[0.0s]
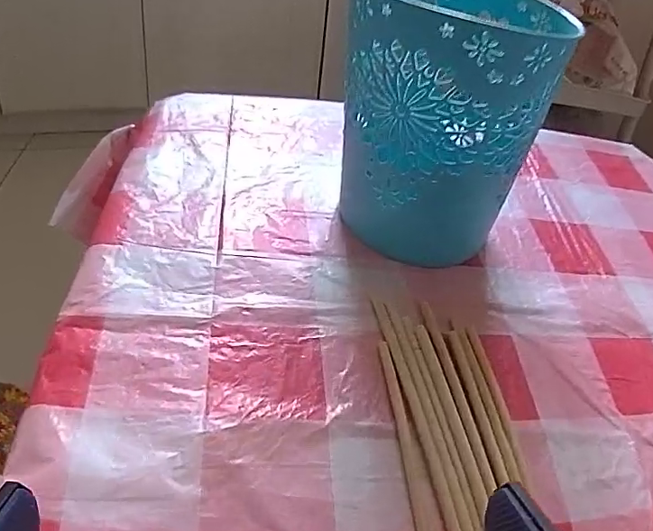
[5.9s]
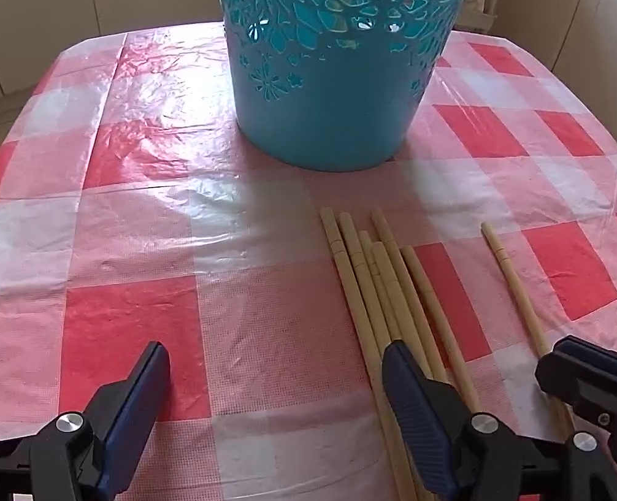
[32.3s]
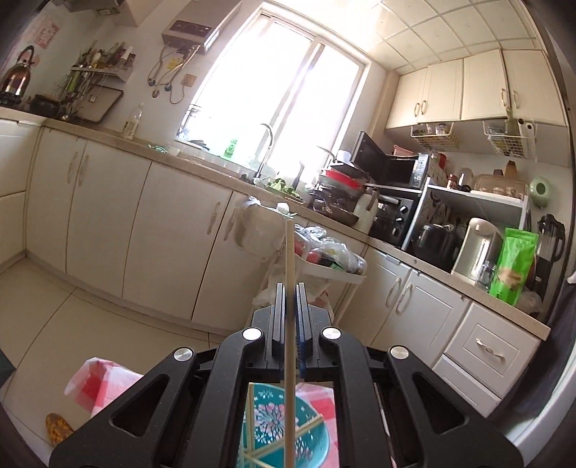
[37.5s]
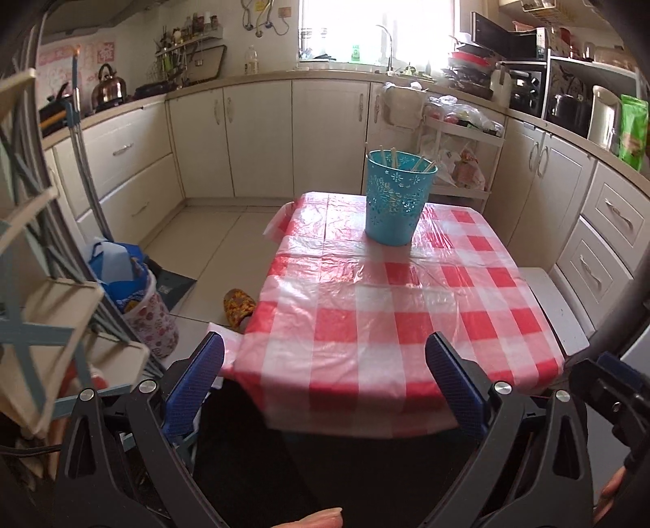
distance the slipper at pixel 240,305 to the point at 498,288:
74.6 centimetres.
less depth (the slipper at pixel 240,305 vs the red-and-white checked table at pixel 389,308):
The red-and-white checked table.
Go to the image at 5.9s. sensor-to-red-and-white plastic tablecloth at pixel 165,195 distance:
16.7 centimetres.
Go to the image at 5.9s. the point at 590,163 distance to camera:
23.6 centimetres.
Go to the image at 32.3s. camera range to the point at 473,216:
98.9 centimetres.
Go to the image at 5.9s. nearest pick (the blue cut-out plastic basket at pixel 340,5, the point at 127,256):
The blue cut-out plastic basket at pixel 340,5.
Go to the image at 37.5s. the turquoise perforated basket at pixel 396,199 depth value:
40.5 centimetres.
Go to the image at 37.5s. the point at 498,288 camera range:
38.4 centimetres.
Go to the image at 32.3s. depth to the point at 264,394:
20.9 centimetres.
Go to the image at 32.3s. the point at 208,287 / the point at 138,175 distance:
58.5 centimetres.
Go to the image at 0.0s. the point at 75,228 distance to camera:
49.5 centimetres.
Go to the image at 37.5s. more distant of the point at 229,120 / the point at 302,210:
The point at 229,120.
